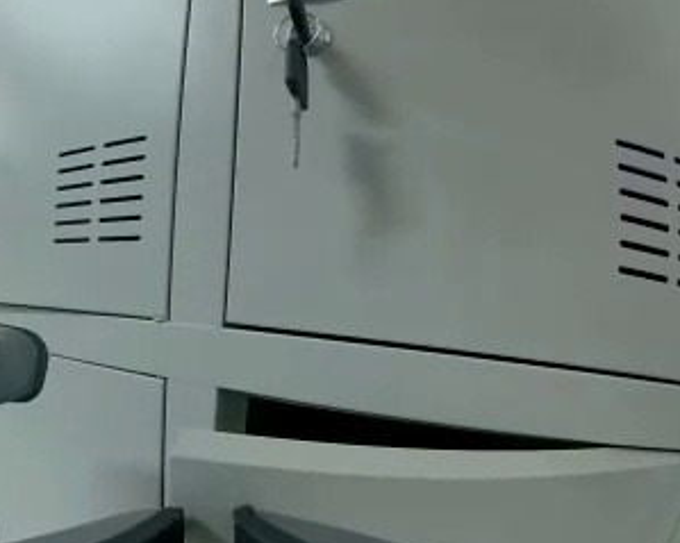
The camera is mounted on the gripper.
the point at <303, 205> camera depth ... 15.4 centimeters
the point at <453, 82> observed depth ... 15.4 centimeters
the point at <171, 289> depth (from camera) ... 15.5 centimeters
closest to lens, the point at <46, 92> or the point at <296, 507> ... the point at <296, 507>
